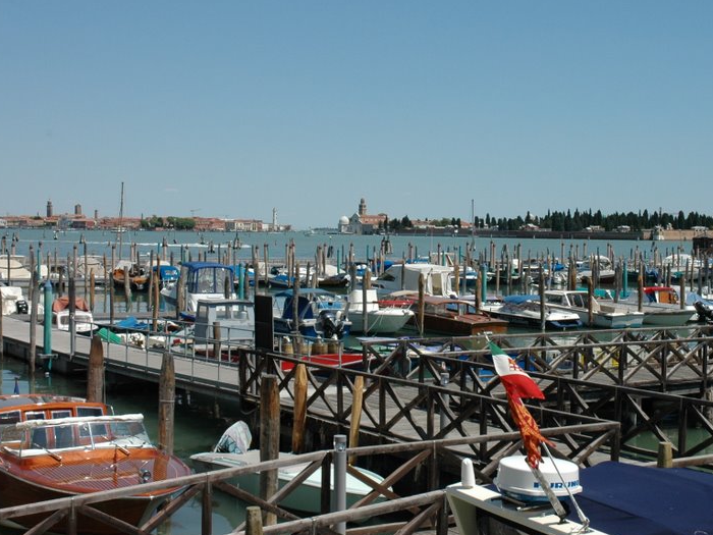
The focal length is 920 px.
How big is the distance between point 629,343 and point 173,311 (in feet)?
121

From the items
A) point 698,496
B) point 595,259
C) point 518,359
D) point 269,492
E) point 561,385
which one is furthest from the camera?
point 595,259

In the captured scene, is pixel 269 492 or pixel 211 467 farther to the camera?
pixel 211 467

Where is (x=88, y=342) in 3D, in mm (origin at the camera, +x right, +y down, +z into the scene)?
(-9459, 2655, 32905)

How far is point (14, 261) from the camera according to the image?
237 feet

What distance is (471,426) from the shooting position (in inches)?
636

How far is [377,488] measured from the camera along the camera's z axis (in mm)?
10081

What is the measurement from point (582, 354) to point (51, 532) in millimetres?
13436

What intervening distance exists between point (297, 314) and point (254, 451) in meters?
22.3

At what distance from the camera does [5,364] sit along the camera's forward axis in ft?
111

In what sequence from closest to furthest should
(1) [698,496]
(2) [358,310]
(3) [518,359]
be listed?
(1) [698,496], (3) [518,359], (2) [358,310]

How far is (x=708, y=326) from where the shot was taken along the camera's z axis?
75.7 ft

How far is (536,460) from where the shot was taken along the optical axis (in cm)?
586

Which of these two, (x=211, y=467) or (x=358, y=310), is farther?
(x=358, y=310)

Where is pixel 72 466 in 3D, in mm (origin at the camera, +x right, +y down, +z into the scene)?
(-4419, 3097, 14609)

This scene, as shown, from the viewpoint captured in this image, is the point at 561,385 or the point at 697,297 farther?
the point at 697,297

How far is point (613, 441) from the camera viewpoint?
37.6ft

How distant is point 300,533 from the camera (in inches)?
302

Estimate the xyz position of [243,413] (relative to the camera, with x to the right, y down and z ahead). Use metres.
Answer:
(-2.44, 3.17, 20.18)

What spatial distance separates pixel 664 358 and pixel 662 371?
0.97 feet

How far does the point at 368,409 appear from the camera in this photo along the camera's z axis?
55.2ft

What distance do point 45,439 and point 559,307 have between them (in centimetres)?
3689

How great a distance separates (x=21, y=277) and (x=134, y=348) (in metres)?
42.1
